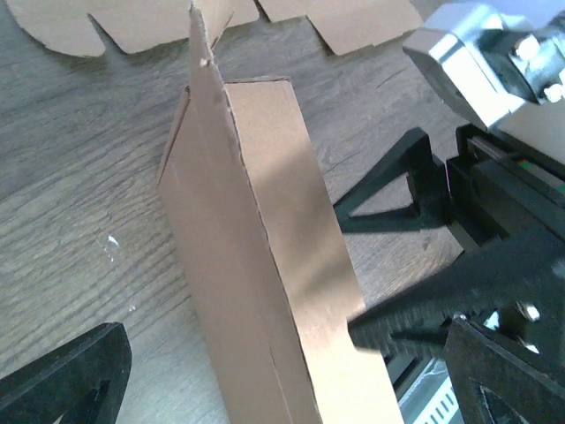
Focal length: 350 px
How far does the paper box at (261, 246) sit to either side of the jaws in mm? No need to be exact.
12 millimeters to the left

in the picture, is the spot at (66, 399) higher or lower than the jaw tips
lower

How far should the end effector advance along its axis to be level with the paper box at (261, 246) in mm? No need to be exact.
about 69 millimeters

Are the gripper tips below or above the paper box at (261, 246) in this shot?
below

